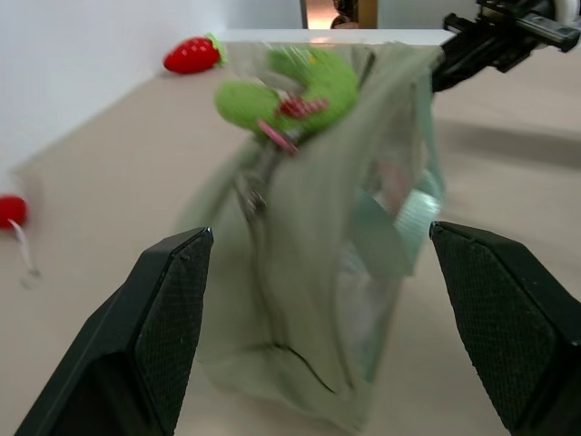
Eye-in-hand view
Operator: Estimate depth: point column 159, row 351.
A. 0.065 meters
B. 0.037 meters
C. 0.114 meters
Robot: A.
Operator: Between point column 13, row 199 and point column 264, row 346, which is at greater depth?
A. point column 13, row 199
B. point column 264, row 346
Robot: A.
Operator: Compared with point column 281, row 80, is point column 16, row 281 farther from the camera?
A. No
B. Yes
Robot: B.
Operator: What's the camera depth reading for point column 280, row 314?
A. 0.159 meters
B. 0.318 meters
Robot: A.
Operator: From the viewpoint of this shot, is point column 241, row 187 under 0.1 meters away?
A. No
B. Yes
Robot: A.
